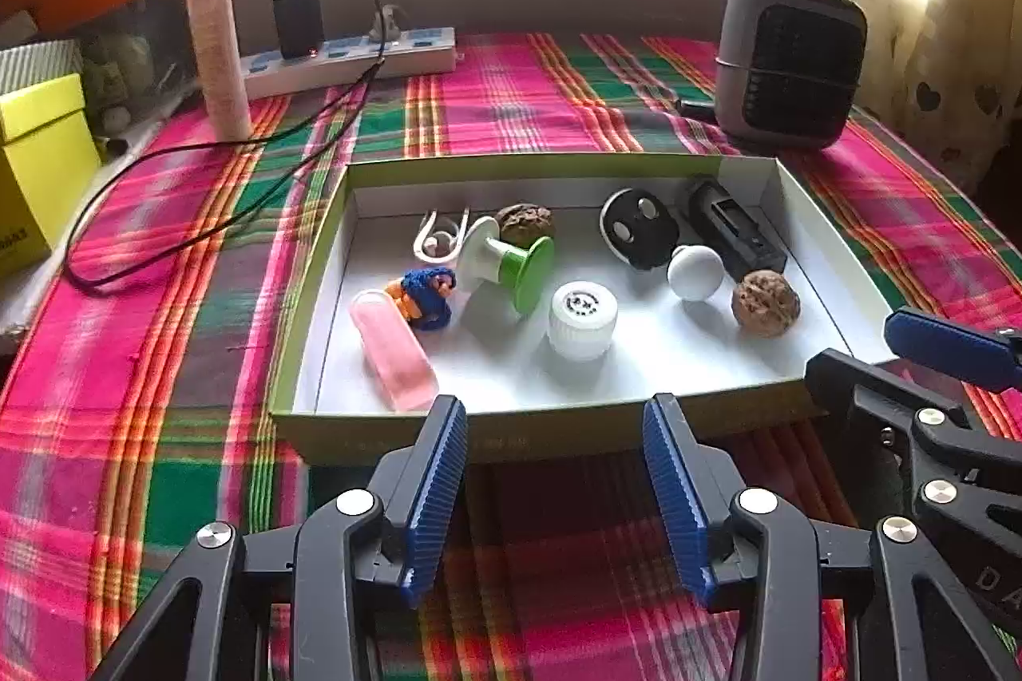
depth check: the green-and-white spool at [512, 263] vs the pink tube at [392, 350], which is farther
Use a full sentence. Between the green-and-white spool at [512, 263] and the pink tube at [392, 350], the greater distance from the camera belongs to the green-and-white spool.
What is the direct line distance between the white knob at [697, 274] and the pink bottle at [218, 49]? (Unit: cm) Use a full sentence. The white knob at [697, 274] and the pink bottle at [218, 49] are 35.0 cm apart.
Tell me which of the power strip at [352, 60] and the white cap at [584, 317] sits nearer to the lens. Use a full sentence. Of the power strip at [352, 60] and the white cap at [584, 317], the shallower in depth is the white cap.
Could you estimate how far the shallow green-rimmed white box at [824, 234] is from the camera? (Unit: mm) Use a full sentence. Measured from the camera, the shallow green-rimmed white box at [824, 234] is 222 mm away.
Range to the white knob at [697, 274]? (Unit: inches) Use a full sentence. In this image, the depth of the white knob at [697, 274] is roughly 8.3 in.
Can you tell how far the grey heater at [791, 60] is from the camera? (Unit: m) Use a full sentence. In camera coordinates, the grey heater at [791, 60] has a depth of 0.295 m.
